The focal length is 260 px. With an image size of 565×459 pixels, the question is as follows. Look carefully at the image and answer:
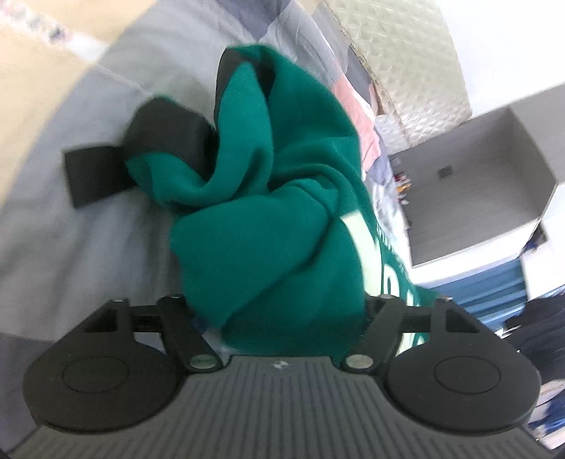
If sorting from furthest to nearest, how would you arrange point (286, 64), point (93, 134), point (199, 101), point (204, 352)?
point (199, 101) → point (286, 64) → point (93, 134) → point (204, 352)

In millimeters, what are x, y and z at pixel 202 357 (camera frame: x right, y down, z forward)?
(-21, 37, 62)

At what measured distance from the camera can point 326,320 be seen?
10.2 centimetres

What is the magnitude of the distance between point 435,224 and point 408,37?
96.9 cm

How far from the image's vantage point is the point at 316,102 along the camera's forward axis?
6.04 inches

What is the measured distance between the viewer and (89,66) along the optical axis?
5.02 inches

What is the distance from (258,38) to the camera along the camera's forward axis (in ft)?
1.09

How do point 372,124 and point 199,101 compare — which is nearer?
point 199,101

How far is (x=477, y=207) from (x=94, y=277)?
150.0 centimetres

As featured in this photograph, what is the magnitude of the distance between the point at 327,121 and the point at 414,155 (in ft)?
3.74

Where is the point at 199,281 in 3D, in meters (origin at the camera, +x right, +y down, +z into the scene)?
(-0.031, 0.023, 0.096)

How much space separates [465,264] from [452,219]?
10.97 inches

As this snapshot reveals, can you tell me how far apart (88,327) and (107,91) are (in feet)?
0.51

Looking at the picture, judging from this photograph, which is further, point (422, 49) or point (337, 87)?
point (422, 49)

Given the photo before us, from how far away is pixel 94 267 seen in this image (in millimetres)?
108

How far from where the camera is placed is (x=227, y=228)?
95 millimetres

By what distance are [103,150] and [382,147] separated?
640 millimetres

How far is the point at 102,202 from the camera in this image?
0.12m

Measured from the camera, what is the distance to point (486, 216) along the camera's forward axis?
105.3 cm

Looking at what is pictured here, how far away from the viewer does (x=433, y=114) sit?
34.43 inches

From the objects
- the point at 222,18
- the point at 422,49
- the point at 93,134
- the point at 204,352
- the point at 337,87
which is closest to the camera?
the point at 204,352

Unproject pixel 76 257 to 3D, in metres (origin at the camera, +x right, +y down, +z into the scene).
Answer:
(-0.101, 0.019, 0.101)
